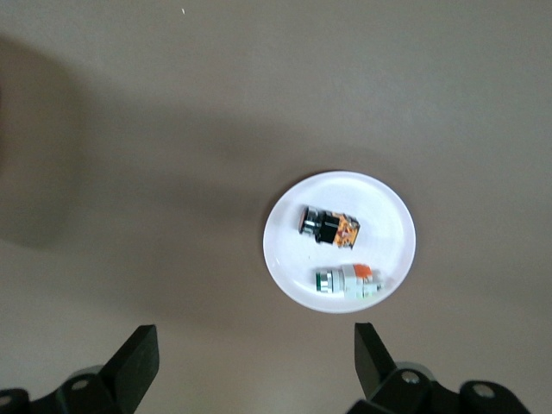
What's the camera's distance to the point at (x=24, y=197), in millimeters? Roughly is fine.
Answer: 442 mm
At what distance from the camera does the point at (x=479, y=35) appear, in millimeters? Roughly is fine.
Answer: 352 mm
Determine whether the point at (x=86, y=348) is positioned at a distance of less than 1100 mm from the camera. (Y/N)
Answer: Y
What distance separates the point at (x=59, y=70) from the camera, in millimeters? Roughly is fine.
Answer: 393 mm
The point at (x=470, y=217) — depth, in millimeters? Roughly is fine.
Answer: 406 mm
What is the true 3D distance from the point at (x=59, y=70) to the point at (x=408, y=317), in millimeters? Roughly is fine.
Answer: 539 mm
